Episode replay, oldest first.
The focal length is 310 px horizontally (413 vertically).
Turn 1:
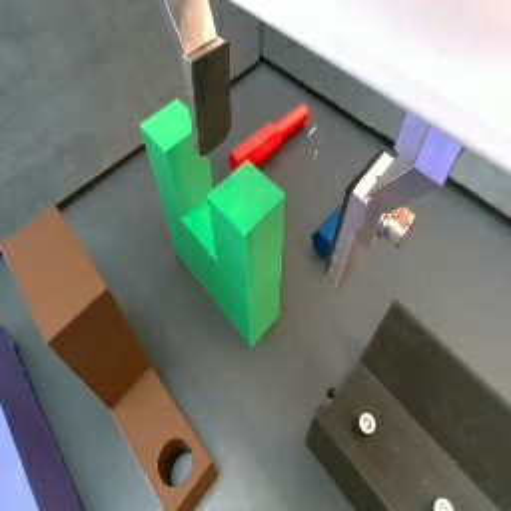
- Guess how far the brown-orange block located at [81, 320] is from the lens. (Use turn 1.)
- 140 millimeters
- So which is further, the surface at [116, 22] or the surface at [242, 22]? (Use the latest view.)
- The surface at [242, 22]
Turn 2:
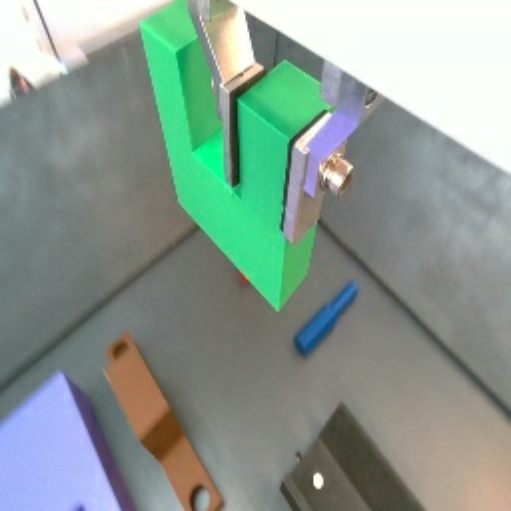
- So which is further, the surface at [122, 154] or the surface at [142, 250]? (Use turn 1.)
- The surface at [122, 154]
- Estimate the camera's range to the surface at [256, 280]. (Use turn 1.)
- 187 millimeters
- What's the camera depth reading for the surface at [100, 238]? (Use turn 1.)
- 289 millimeters
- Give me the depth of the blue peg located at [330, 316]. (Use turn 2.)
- 382 millimeters
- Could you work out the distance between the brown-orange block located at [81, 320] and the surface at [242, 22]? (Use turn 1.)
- 346 millimeters
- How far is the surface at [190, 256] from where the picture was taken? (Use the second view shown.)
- 450 millimeters
